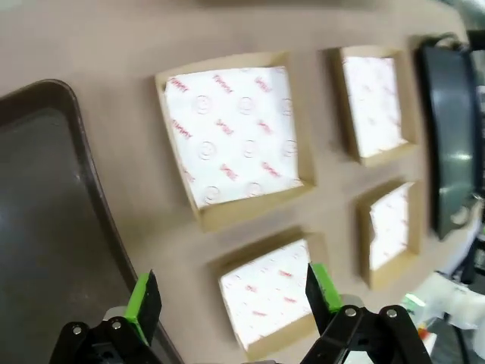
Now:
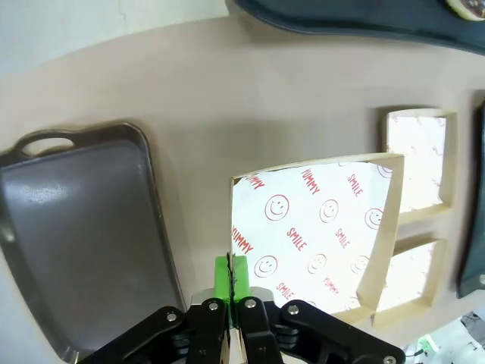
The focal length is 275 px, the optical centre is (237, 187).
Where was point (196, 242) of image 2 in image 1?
[152, 228]
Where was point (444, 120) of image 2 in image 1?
[391, 60]
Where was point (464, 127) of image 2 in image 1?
[409, 67]
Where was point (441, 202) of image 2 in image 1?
[405, 141]
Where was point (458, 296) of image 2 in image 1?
[439, 239]
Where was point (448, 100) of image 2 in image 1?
[390, 42]
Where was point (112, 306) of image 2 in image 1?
hidden
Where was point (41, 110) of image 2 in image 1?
out of view
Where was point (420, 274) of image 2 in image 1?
[400, 223]
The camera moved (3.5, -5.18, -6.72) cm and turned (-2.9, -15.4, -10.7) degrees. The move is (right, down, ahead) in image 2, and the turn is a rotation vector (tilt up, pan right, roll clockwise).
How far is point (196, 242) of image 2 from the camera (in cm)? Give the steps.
Match in image 1: (152, 228)
Lens distortion: small
Without the rotation = (152, 228) rotated by (2.9, 15.4, 10.7) degrees = (224, 203)
Disparity in y = 203 − 242 = -39 px
Pixels from centre = 203 − 187 = 16 px
Depth = (focal length × move down − pixels from centre × move ahead) ÷ disparity = (275 × (-5.18) − 16 × (-6.72)) ÷ (-39) = (-1424.5 − (-107.52)) ÷ (-39) = -1316.98 ÷ (-39) = 33.8 cm
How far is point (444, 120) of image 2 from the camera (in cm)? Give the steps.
Match in image 1: (391, 60)
Lens distortion: too large to triangulate
Estimated depth ≈ 32.1 cm
